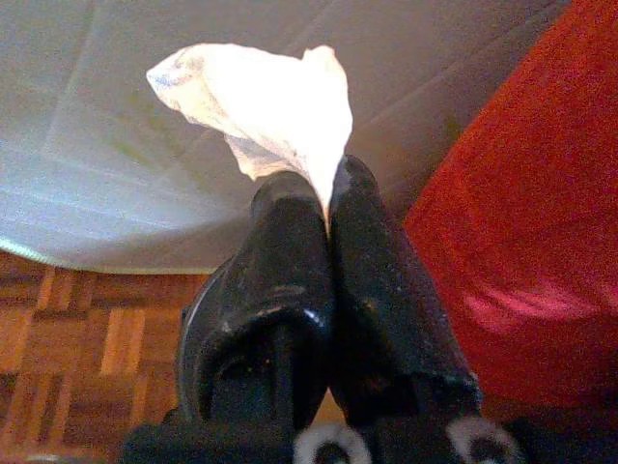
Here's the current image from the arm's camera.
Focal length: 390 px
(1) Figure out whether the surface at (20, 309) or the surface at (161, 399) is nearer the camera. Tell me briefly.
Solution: The surface at (161, 399) is closer.
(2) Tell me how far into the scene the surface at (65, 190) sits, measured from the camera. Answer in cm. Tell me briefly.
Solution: 39.7 centimeters.
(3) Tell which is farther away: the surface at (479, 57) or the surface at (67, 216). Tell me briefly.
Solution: The surface at (67, 216) is further.
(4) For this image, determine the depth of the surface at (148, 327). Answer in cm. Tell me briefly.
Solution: 74.8 centimeters, roughly.
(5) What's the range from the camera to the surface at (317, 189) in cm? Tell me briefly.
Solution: It's roughly 7.3 centimeters from the lens.
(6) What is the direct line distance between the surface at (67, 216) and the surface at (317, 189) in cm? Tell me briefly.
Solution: Looks like 47.4 centimeters.
